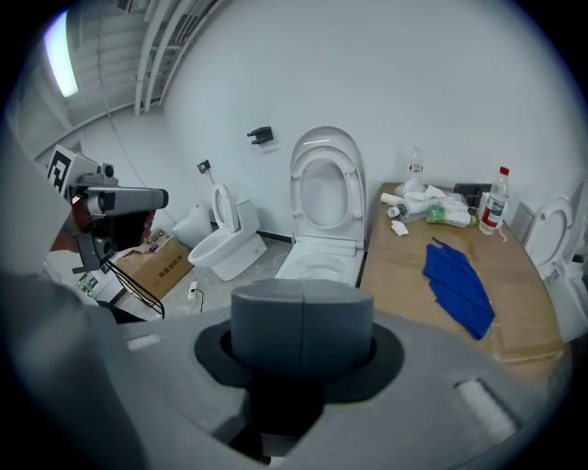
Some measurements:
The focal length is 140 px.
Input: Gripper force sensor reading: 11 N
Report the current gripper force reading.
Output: 11 N
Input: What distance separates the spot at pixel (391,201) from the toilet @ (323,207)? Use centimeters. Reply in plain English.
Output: roughly 32 cm
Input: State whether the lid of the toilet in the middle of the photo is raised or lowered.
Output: The lid of the middle toilet is raised.
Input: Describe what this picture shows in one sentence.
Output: A wide-angle view from a gripper shows a white-walled room with several white toilets, a brown-topped table holding bottles, crumpled white items and a blue cloth, and another robotic device at the left.
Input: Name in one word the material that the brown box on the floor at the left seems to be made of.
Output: Cardboard
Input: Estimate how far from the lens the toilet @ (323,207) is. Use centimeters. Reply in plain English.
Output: About 70 cm from the camera.
